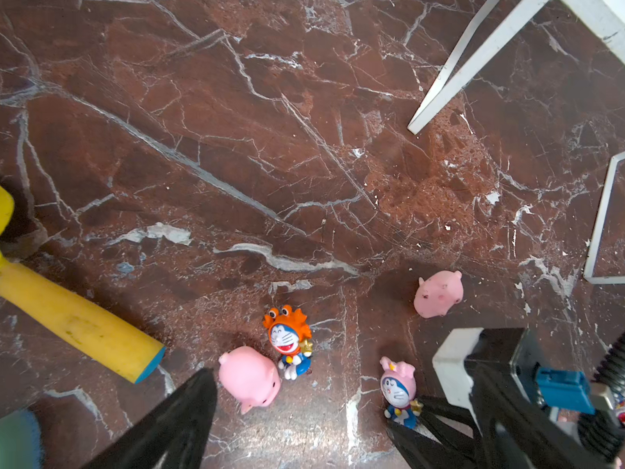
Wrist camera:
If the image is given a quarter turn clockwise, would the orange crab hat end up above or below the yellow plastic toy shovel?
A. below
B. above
A

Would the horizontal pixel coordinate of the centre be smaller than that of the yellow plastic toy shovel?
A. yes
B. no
B

